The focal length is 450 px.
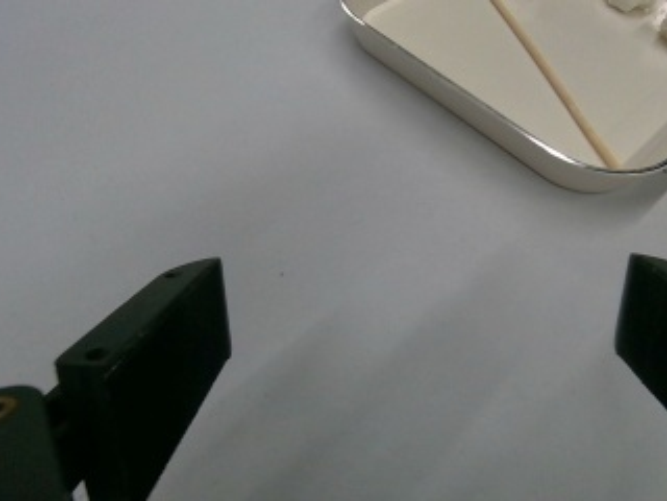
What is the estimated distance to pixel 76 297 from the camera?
14.2 centimetres

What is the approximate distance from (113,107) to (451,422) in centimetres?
16.9

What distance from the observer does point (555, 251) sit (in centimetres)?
14.1

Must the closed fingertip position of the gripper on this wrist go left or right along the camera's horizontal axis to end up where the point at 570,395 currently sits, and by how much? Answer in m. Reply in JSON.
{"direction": "right", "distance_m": 0.045}

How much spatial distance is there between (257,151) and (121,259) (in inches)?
2.32

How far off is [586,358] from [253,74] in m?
0.163

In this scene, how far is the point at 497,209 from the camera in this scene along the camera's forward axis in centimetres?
15.1

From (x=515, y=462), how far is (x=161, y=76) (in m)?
0.190

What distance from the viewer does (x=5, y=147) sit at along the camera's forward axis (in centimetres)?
17.5

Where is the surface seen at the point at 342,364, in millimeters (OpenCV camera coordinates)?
(3, 32, 127)

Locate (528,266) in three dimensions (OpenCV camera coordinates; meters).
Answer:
(0.062, 0.005, 0.139)

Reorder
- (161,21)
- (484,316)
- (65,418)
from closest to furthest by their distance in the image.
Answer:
1. (65,418)
2. (484,316)
3. (161,21)

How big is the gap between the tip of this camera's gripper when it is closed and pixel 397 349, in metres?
0.026

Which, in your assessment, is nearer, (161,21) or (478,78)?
(478,78)

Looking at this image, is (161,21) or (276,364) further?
(161,21)

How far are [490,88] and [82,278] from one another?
163mm

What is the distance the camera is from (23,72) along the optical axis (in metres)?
0.197

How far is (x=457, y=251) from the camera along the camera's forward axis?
0.143m

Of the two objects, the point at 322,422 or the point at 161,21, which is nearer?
the point at 322,422

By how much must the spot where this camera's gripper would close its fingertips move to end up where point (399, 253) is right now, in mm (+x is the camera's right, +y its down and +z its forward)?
(1, -7, 32)

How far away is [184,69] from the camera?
195mm

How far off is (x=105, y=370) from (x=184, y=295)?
21 mm

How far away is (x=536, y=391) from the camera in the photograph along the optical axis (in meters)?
0.119

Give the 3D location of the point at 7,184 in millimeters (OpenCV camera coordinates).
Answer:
(-112, -23, 166)

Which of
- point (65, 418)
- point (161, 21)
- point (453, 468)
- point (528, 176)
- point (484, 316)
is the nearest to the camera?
point (65, 418)

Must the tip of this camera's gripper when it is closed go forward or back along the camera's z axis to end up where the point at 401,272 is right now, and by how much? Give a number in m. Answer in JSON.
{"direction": "forward", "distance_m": 0.028}

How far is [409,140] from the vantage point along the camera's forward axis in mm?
169
